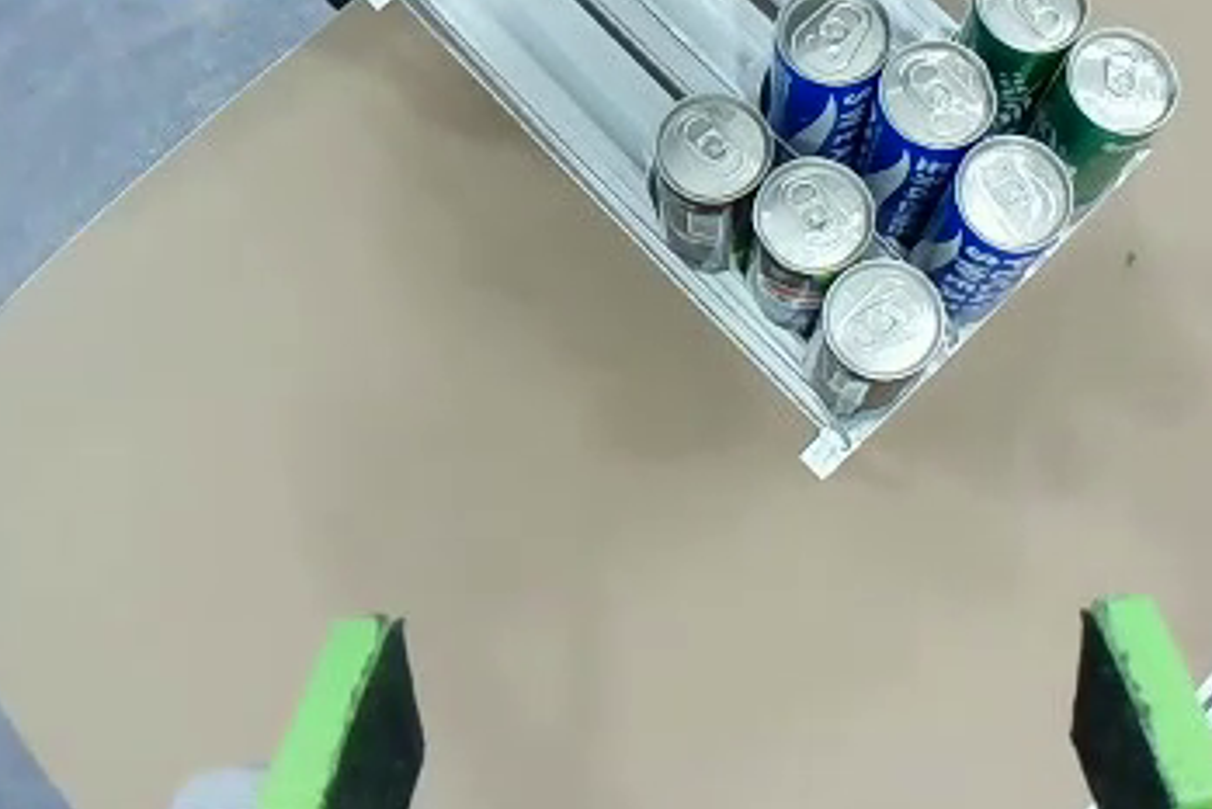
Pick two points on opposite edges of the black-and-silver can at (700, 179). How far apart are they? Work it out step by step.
Physical span: about 4.3 cm
Edge pixels: (655, 166), (752, 194)
Span in pixels = sqrt((752 - 655)^2 + (194 - 166)^2) = 101 px
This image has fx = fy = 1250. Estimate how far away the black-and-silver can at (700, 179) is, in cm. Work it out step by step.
Distance = focal length * physical span / span in pixels = 1250 * 4.3 / 101 = 53.2 cm
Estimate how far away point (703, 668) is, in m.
0.594
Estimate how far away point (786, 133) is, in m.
0.602
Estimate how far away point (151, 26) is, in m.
1.657
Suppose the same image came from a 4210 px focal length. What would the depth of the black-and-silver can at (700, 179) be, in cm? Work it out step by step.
Distance = focal length * physical span / span in pixels = 4210 * 4.3 / 101 = 179.2 cm
